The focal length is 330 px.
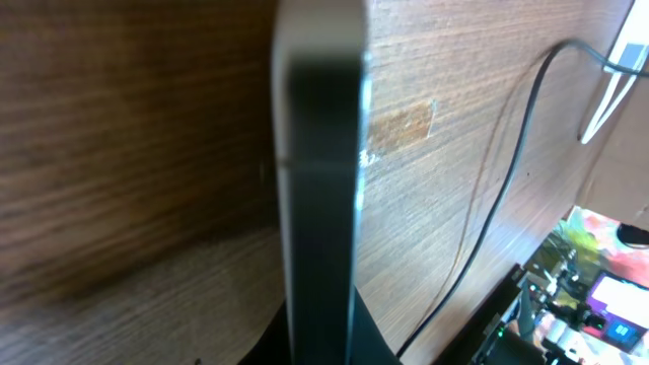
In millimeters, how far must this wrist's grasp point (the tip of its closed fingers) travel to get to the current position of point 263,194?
35

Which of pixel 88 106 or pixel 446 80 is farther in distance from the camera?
pixel 446 80

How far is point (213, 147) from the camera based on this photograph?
0.265ft

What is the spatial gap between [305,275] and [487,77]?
6.39 inches

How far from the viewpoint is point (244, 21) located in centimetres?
7.3

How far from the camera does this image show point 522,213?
1.287ft

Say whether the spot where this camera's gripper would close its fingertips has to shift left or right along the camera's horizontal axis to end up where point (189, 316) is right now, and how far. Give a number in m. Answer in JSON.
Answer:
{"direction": "left", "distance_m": 0.040}

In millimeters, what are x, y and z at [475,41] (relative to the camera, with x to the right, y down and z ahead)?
(67, -64, 147)

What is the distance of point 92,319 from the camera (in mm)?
78

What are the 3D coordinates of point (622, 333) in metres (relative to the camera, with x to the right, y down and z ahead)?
(1.827, 0.922, 2.007)

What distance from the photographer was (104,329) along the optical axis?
0.081 metres

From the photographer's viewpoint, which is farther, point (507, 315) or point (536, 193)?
point (507, 315)

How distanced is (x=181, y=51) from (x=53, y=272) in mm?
53

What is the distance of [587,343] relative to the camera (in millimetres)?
2231

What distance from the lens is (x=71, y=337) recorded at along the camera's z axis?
7.6cm

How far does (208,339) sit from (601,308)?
2731 mm

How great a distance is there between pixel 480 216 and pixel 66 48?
0.920 ft

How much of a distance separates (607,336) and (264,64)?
2863 millimetres

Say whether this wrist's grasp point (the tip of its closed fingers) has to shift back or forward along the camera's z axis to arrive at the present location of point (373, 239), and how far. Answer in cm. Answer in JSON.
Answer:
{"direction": "forward", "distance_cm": 6.3}

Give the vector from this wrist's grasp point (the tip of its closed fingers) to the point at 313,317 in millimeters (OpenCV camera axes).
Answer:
(-1, -10, -37)

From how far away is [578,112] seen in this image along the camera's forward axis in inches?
14.53

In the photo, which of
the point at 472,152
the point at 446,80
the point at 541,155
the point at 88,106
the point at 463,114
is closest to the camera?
the point at 88,106

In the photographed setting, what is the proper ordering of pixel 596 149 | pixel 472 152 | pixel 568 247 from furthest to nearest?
pixel 568 247
pixel 596 149
pixel 472 152

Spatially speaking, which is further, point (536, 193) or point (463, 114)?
point (536, 193)

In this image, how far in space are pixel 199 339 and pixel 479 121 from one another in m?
0.174

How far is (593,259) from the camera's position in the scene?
6.954 feet

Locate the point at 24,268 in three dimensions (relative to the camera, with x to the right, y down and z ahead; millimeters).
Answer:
(-59, 17, 64)
